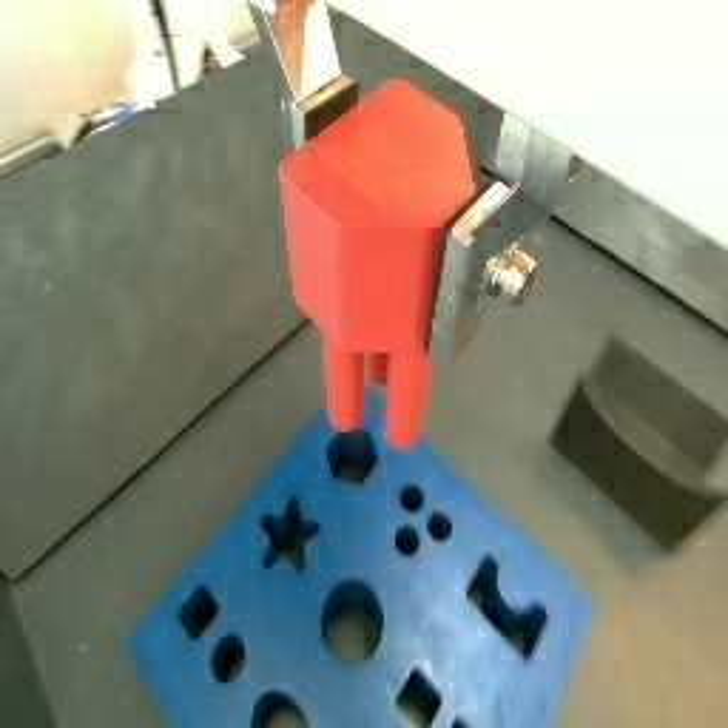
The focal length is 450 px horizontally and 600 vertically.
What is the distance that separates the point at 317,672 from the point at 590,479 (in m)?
0.28

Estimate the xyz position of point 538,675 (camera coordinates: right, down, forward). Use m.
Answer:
(0.119, 0.150, 0.286)

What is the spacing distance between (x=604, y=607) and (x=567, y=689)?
0.203 feet

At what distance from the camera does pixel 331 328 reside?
14.5 cm

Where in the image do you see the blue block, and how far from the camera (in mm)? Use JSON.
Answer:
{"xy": [470, 652], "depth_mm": 292}

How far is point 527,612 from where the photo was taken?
31.2 centimetres

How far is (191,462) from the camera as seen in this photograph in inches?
16.42

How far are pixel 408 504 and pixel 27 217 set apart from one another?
1.162ft

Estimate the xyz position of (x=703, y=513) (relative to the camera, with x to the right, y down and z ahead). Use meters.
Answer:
(0.266, 0.084, 0.336)

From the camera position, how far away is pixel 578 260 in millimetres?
553

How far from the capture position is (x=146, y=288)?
0.41 m

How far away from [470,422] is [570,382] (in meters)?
0.12

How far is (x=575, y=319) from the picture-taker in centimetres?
50.4

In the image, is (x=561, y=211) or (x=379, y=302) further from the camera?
(x=561, y=211)

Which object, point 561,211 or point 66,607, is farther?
point 561,211

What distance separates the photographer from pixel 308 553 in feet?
1.06

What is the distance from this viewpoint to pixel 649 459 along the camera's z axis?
0.35 m

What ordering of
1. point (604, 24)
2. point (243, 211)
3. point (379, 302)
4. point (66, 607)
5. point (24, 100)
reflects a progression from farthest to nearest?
point (24, 100)
point (243, 211)
point (66, 607)
point (379, 302)
point (604, 24)
